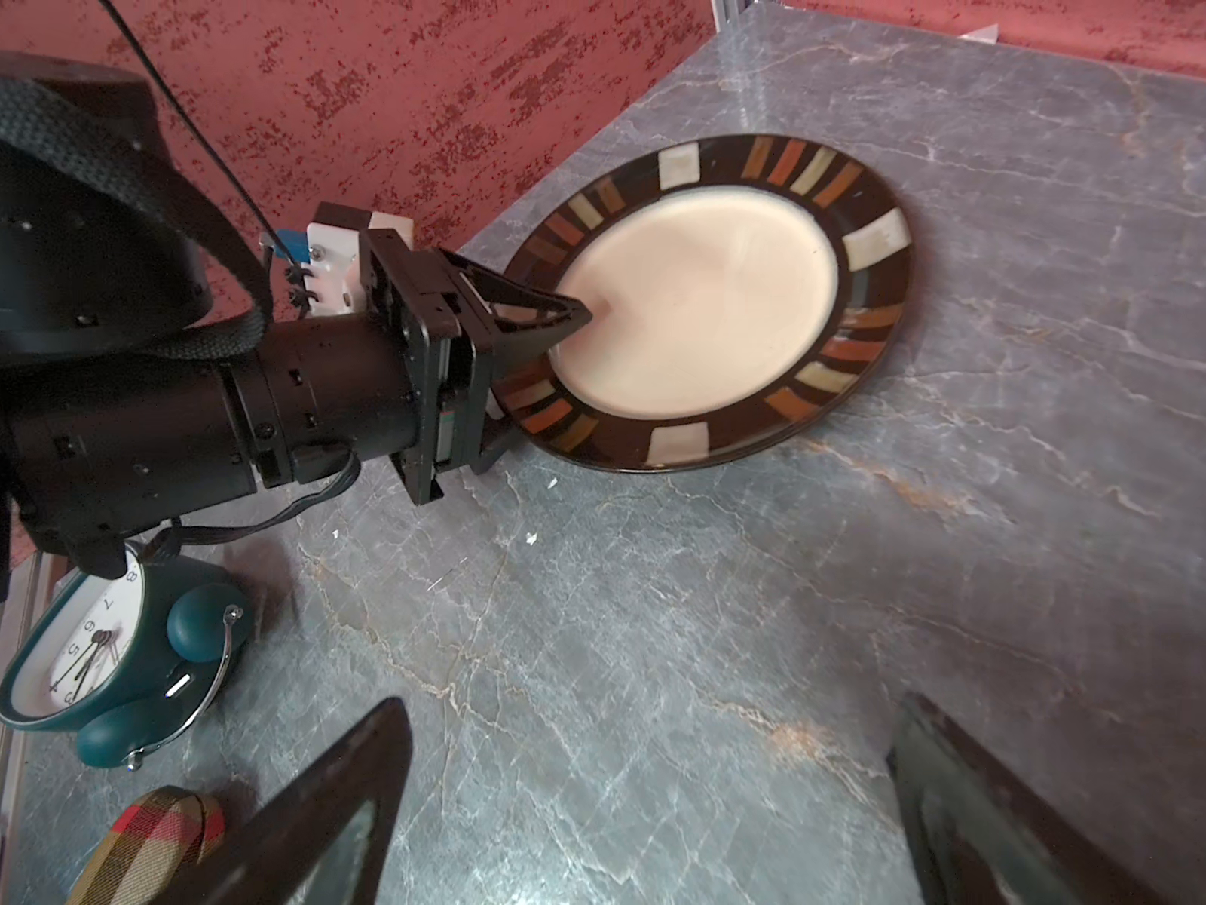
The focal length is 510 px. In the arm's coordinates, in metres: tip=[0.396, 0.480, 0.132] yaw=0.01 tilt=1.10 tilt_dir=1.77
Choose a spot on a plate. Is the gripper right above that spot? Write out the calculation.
Plate: pixel (734, 253)
Going straight down, the gripper lands at: (742, 769)
Gap right in the image ≈ 0.026 m
Gap up in the image ≈ 0.230 m
Image right, in the arm's axes = (cos(yaw), sin(yaw)) = (cos(0.01), sin(0.01)) = (1.000, 0.010)
Image up, in the arm's axes = (-sin(yaw), cos(yaw)) = (-0.010, 1.000)
Move = gap right * image right + gap up * image up = 0.026 * (1.000, 0.010) + 0.230 * (-0.010, 1.000) = (0.024, 0.230) m
Goal = tip + move = (0.396, 0.480) + (0.024, 0.230) = (0.420, 0.710) m
Length of the move = sqrt(0.024^2 + 0.230^2) = 0.231 m
Lined up (within 0.02 m)? 0.231 >= 0.02, so no
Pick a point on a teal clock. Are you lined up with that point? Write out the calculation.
Teal clock: pixel (116, 673)
Going straight down, the gripper lands at: (742, 769)
Gap right in the image ≈ -0.276 m
Gap up in the image ≈ 0.039 m
Image right, in the arm's axes = (cos(yaw), sin(yaw)) = (cos(0.01), sin(0.01)) = (1.000, 0.010)
Image up, in the arm's axes = (-sin(yaw), cos(yaw)) = (-0.010, 1.000)
Move = gap right * image right + gap up * image up = -0.276 * (1.000, 0.010) + 0.039 * (-0.010, 1.000) = (-0.276, 0.036) m
Goal = tip + move = (0.396, 0.480) + (-0.276, 0.036) = (0.120, 0.516) m
Length of the move = sqrt((-0.276)^2 + 0.036^2) = 0.278 m
Lined up (within 0.02 m)? 0.278 >= 0.02, so no
